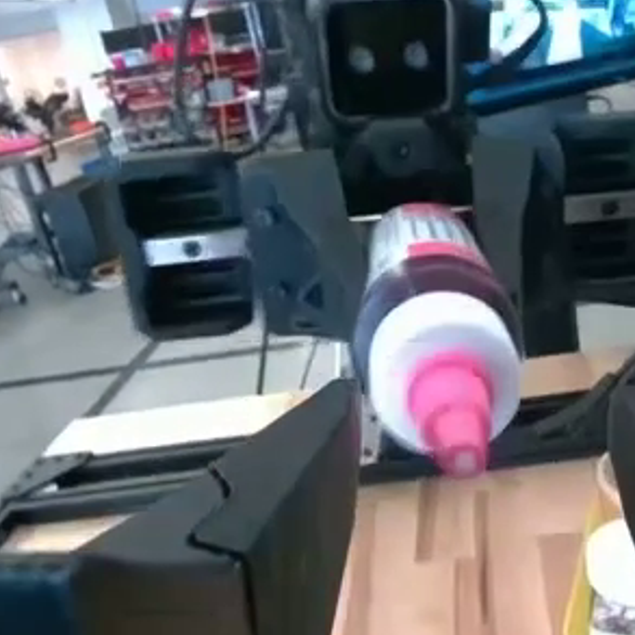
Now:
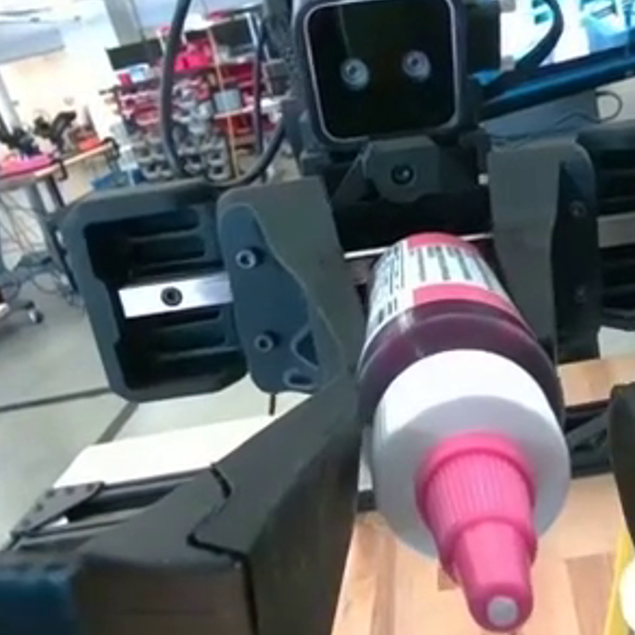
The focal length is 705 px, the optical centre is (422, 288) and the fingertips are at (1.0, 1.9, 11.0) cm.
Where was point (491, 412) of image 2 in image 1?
[465, 336]
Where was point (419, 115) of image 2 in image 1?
[416, 100]
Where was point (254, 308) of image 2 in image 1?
[269, 261]
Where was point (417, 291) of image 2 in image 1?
[410, 247]
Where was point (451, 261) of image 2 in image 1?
[438, 225]
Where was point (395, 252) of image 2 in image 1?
[391, 217]
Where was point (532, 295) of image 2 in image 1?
[504, 260]
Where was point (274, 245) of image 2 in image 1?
[289, 207]
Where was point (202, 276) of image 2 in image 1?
[221, 232]
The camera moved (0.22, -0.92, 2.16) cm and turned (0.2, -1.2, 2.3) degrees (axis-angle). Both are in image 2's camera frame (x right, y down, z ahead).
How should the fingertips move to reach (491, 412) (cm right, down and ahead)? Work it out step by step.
Match in image 1: (465, 336)
Lens distortion: small
Corrected for the turn = (465, 336) rotated by (-0.2, 1.2, -2.3) degrees = (482, 336)
Parallax in y = 336 - 412 = -76 px
Pixels from centre = 336 - 288 = 48 px
Depth = (focal length * move down - pixels from centre * move ahead) / parallax = (705 * (-0.92) - 48 * 2.16) / (-76) = (-648.6 - 103.68) / (-76) = -752.28 / (-76) = 9.9 cm
Right of the camera = (x - centre x) * depth / focal length = (491 - 422) * 9.9 / 705 = 1.0 cm
Down from the camera = (y - centre y) * depth / focal length = (412 - 288) * 9.9 / 705 = 1.7 cm
Offset = (right, down, depth) - fingertips = (1.0, 1.7, 9.9) - (1.0, 1.9, 11.0) = (0.0, -0.2, -1.1) cm
If I closed now, would that point be between the fingertips? yes
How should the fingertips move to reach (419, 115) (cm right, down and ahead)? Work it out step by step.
Match in image 1: (416, 100)
Lens distortion: small, but the parallax is too slight for a reliable depth
Depth ≈ 21.2 cm
Right of the camera = (x - centre x) * depth / focal length = (419 - 422) * 21.2 / 705 = -0.1 cm
Down from the camera = (y - centre y) * depth / focal length = (115 - 288) * 21.2 / 705 = -5.2 cm
Offset = (right, down, depth) - fingertips = (-0.1, -5.2, 21.2) - (1.0, 1.9, 11.0) = (-1.1, -7.1, 10.2) cm
If I closed now, would that point be between the fingertips? no
